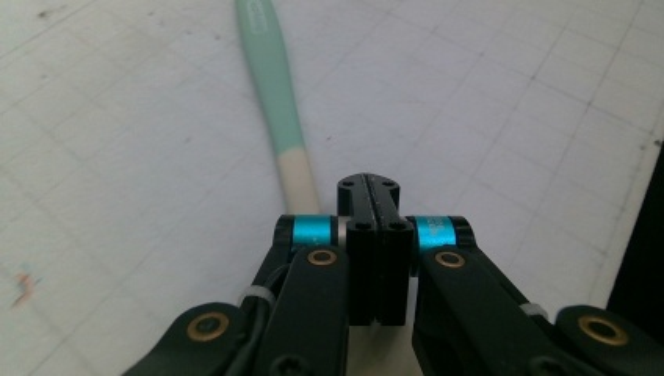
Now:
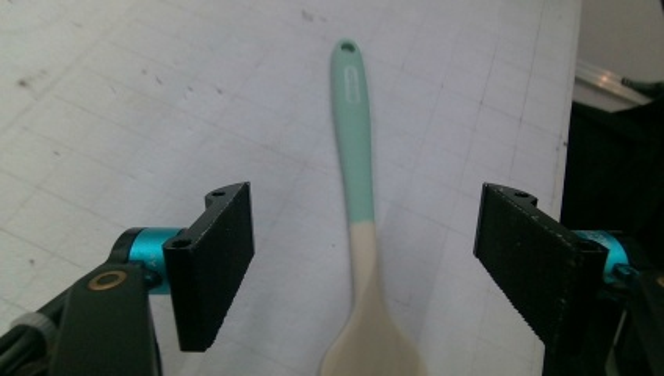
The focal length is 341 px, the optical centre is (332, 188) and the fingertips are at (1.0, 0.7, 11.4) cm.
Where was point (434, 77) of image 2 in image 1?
[473, 44]
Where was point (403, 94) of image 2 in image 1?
[426, 59]
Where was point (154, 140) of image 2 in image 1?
[135, 75]
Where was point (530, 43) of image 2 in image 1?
[625, 15]
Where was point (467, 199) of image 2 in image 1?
[482, 190]
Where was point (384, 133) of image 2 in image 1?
[389, 98]
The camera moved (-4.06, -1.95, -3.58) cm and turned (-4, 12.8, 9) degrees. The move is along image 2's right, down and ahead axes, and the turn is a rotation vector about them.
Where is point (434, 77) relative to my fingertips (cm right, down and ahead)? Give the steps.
Match in image 1: (473, 44)
Lens distortion: small
With the camera's turn undone = (473, 44) rotated by (4, -12.8, -9) degrees = (369, 10)
Disparity in y = 10 - 77 = -67 px
Pixels from centre = 10 - 188 = -178 px
Depth = (focal length * move down - pixels from centre * move ahead) / disparity = (341 * (-1.95) - (-178) * (-3.58)) / (-67) = (-664.95 - 637.24) / (-67) = -1302.19 / (-67) = 19.4 cm
Right of the camera = (x - centre x) * depth / focal length = (434 - 332) * 19.4 / 341 = 5.8 cm
Down from the camera = (y - centre y) * depth / focal length = (77 - 188) * 19.4 / 341 = -6.3 cm
From the fingertips = (right, down, depth) - fingertips = (5.8, -6.3, 19.4) - (1.0, 0.7, 11.4) = (4.8, -7.0, 8.0) cm
Is that point where the fingertips would close? no
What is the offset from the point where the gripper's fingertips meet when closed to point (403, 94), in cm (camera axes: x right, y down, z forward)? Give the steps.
Match in image 1: (426, 59)
Lens distortion: small
With the camera's turn undone = (426, 59) rotated by (4, -12.8, -9) degrees = (326, 28)
Disparity in x = 326 - 403 = -77 px
Pixels from centre = 326 - 332 = -6 px
Depth = (focal length * move right - pixels from centre * move ahead) / disparity = (341 * (-4.06) - (-6) * (-3.58)) / (-77) = (-1384.46 - 21.48) / (-77) = -1405.94 / (-77) = 18.3 cm
Right of the camera = (x - centre x) * depth / focal length = (403 - 332) * 18.3 / 341 = 3.8 cm
Down from the camera = (y - centre y) * depth / focal length = (94 - 188) * 18.3 / 341 = -5.0 cm
From the fingertips = (right, down, depth) - fingertips = (3.8, -5.0, 18.3) - (1.0, 0.7, 11.4) = (2.8, -5.7, 6.9) cm
Is that point where the fingertips would close? no
